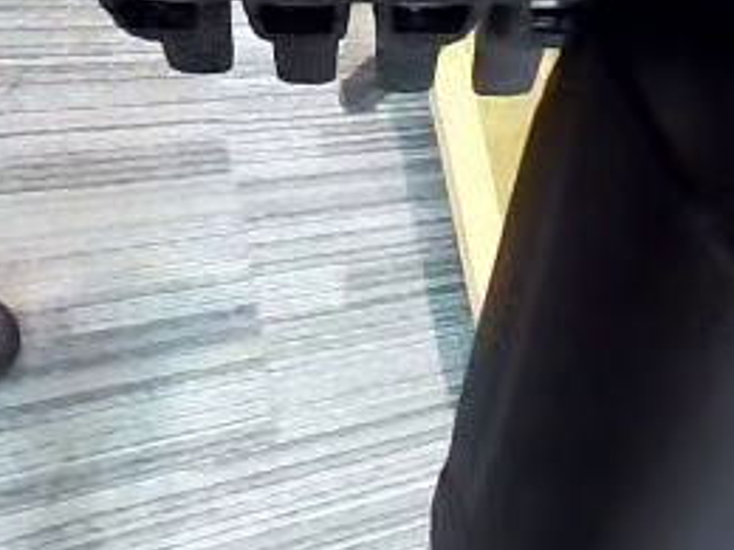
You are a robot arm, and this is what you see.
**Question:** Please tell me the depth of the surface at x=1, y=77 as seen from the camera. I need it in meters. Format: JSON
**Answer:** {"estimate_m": 0.544}

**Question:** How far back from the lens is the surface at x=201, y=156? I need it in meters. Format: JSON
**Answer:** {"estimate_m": 0.594}

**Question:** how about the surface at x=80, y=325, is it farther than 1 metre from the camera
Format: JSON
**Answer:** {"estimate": false}

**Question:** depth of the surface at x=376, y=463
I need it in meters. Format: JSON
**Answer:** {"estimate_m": 0.634}

